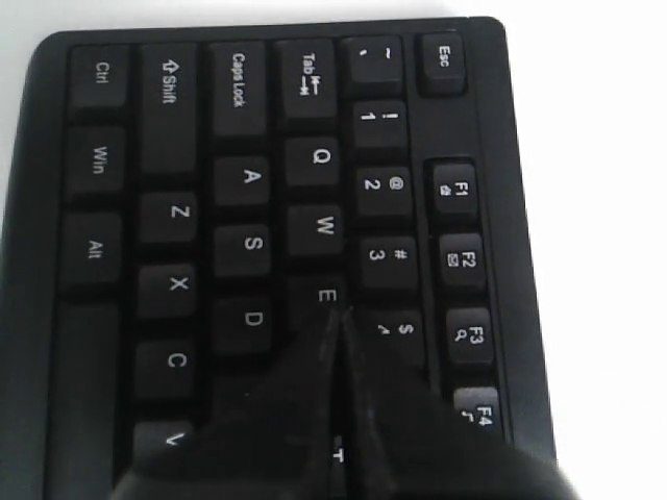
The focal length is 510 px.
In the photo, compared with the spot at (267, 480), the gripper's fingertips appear higher.
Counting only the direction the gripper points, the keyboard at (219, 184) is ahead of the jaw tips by 3 cm.
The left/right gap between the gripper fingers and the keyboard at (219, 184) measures 3 cm to the left.
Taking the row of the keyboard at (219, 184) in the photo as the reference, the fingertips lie below it.
